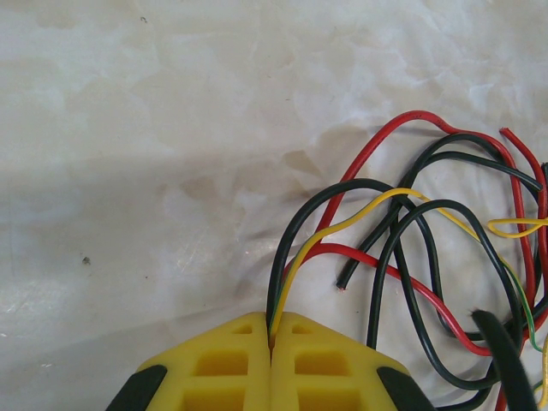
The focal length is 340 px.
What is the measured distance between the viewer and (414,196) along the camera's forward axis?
0.136 m

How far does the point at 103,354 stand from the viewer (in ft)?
0.281

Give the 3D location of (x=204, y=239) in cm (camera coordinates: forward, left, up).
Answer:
(10.0, 1.9, -0.9)

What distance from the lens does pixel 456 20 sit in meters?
0.166

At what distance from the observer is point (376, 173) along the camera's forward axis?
0.131 metres

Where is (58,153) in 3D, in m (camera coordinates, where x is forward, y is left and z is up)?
(0.088, 0.055, 0.014)

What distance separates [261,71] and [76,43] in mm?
56

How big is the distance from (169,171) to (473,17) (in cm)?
17.7

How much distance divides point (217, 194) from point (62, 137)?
0.045 metres

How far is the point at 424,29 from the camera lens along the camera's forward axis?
15.5 cm

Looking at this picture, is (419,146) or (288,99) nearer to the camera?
(288,99)

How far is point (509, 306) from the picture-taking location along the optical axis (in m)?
0.151

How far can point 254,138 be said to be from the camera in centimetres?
11.2

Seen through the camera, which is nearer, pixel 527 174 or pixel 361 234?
pixel 361 234

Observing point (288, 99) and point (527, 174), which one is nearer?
point (288, 99)

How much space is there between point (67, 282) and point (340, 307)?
0.083 metres

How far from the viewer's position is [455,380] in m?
0.123

